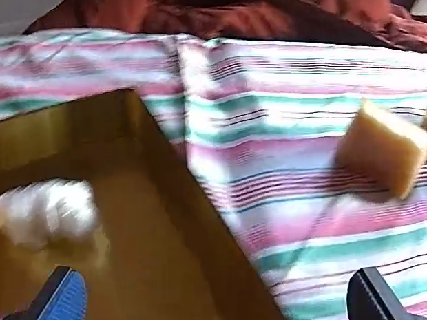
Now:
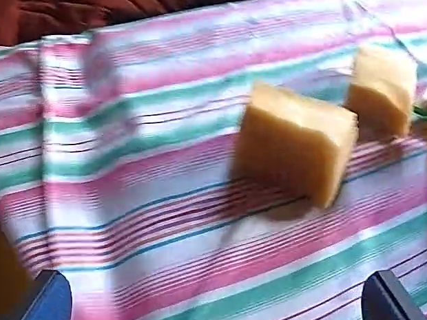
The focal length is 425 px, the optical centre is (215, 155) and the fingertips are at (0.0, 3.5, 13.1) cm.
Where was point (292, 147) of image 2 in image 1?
[386, 147]
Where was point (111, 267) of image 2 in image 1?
[238, 212]
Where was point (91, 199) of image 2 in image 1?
[222, 161]
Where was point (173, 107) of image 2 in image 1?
[289, 109]
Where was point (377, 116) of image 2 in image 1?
out of view
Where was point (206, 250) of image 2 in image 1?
[314, 210]
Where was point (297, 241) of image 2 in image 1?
[381, 217]
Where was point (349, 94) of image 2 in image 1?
[424, 125]
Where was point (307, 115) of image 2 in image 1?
[401, 127]
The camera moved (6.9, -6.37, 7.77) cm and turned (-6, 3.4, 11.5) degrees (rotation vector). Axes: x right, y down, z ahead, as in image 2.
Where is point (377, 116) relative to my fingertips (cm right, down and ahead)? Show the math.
Same point in image 1: out of view, so can't triangulate
Depth ≈ 31.7 cm
Right of the camera ≈ 12.7 cm
Down from the camera ≈ -3.1 cm
Offset = (right, down, depth) - fingertips = (12.7, -3.1, 31.7) - (0.0, 3.5, 13.1) = (12.7, -6.6, 18.6) cm
Between the fingers? no
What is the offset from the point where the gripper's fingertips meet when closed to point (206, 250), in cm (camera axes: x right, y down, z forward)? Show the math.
Same point in image 1: (314, 210)
Lens distortion: small
With the camera's turn undone = (314, 210) rotated by (6, -3.4, -11.5) degrees = (292, 147)
Disparity in y = 147 - 250 = -103 px
Pixels from centre = 147 - 155 = -8 px
Depth = (focal length · move down - pixels from centre · move ahead) / disparity = (425 · (-6.37) - (-8) · 7.77) / (-103) = (-2707.25 - (-62.16)) / (-103) = -2645.09 / (-103) = 25.7 cm
Right of the camera = (x - centre x) · depth / focal length = (206 - 215) · 25.7 / 425 = -0.5 cm
Down from the camera = (y - centre y) · depth / focal length = (250 - 155) · 25.7 / 425 = 5.7 cm
Offset = (right, down, depth) - fingertips = (-0.5, 5.7, 25.7) - (0.0, 3.5, 13.1) = (-0.5, 2.2, 12.6) cm
Between the fingers? no
